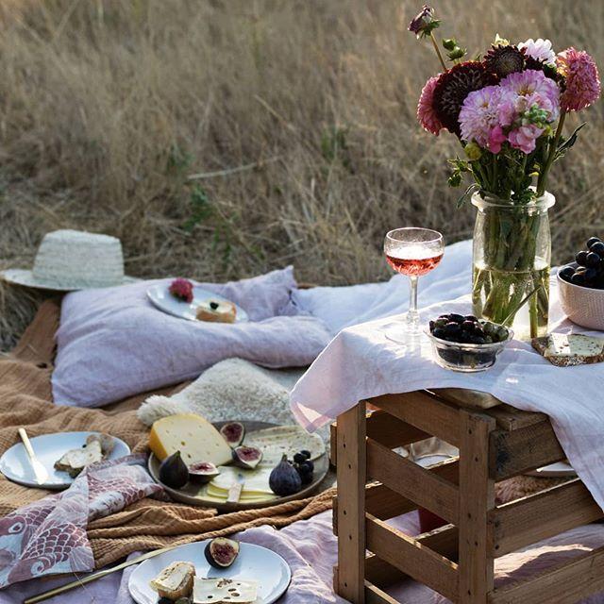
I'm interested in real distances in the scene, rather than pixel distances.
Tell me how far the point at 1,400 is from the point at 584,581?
7.77 feet

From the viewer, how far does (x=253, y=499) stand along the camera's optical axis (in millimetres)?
3299

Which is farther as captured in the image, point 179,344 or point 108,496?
point 179,344

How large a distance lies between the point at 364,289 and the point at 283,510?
5.57 ft

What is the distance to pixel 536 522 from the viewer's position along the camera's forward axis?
236 centimetres

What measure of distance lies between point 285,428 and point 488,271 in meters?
1.46

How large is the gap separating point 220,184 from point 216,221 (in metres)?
0.38

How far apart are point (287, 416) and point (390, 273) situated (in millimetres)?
1690

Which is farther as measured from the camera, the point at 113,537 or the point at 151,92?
the point at 151,92

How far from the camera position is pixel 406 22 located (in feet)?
22.2

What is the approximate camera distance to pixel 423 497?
2.43 m

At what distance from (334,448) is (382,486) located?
0.16m

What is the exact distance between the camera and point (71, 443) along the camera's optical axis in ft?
11.9

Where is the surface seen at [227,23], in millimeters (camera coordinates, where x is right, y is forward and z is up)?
(-525, 7508, 1977)

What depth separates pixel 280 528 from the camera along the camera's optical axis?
10.3ft

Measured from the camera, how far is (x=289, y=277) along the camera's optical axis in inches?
191

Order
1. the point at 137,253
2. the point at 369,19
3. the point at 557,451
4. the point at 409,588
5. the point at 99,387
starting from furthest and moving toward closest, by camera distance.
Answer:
the point at 369,19, the point at 137,253, the point at 99,387, the point at 409,588, the point at 557,451

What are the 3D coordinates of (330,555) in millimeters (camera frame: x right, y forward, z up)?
(82, 3008, -720)

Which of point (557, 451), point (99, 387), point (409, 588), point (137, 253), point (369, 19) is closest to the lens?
point (557, 451)

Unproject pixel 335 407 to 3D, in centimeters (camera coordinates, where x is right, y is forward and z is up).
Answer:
(8, 254, -25)

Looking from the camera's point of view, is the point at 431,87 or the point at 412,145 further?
the point at 412,145

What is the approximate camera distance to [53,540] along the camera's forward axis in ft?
9.47

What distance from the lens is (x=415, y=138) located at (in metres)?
5.98
